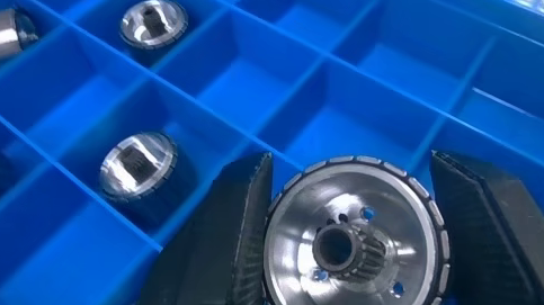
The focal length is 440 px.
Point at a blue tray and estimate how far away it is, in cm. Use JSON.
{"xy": [339, 41], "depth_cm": 19.7}
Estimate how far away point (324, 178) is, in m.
0.09
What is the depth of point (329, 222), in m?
0.09
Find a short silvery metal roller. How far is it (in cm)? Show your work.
Location: (153, 25)
Edge pixels: (130, 46), (177, 3)
Apparent size = √((177 - 130)² + (46 - 3)²) = 64 px
True size ≈ 3.3 cm
Depth = focal length × true size / apparent size = 440 × 3.3 / 64 = 22.7 cm
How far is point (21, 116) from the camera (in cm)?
20.7
